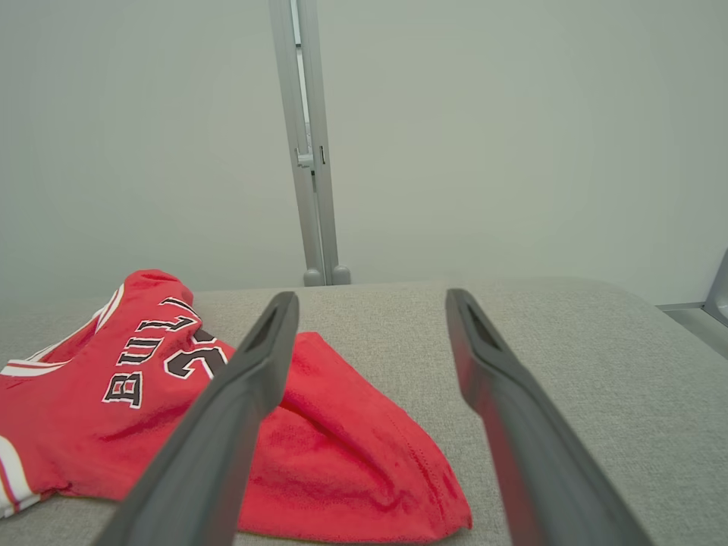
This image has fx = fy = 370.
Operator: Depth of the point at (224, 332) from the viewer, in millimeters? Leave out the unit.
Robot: 395
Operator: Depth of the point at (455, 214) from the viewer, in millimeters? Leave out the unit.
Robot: 693
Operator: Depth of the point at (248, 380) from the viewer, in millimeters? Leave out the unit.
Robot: 78
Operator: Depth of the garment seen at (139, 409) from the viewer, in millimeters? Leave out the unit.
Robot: 263
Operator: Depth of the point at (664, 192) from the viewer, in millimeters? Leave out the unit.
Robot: 666
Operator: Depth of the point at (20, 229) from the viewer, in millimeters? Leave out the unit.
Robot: 692
